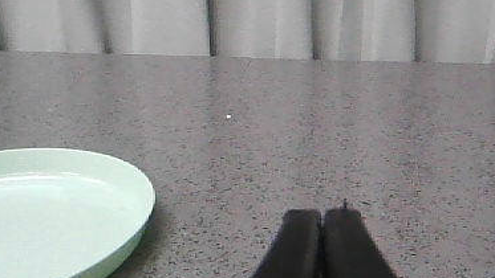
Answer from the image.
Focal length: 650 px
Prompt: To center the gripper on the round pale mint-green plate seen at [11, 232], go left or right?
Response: Hmm, left.

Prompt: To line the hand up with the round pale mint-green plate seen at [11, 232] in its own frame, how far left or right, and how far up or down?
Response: Move 17.7 centimetres left and 14.2 centimetres down.

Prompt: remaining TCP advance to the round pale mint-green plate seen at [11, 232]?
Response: 22.5 centimetres from the fingertips.

